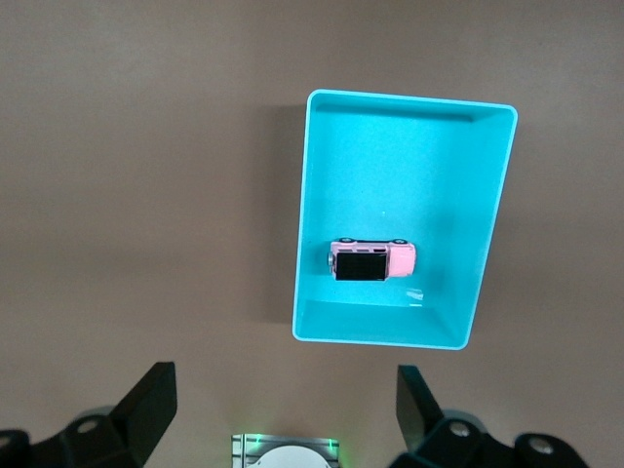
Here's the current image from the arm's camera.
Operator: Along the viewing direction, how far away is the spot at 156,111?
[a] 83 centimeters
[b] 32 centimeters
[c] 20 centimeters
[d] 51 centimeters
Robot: [d]
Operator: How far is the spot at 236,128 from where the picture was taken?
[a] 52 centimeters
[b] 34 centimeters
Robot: [a]
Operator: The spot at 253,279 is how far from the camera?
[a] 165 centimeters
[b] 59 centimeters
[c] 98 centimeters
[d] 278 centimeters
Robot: [b]
